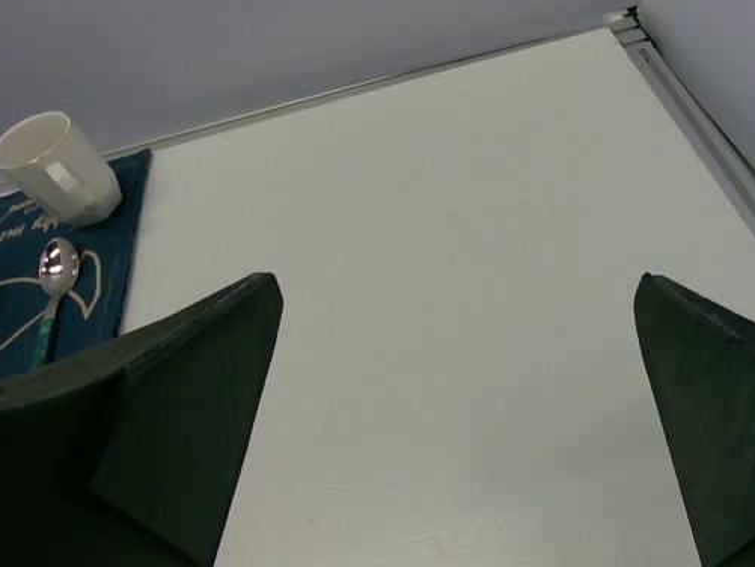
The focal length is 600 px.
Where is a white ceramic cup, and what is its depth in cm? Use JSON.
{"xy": [47, 159], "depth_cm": 58.1}
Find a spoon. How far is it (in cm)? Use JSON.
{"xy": [58, 261], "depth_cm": 61.9}
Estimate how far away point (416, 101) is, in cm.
70.8
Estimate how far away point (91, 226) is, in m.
0.661
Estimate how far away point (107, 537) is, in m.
0.079
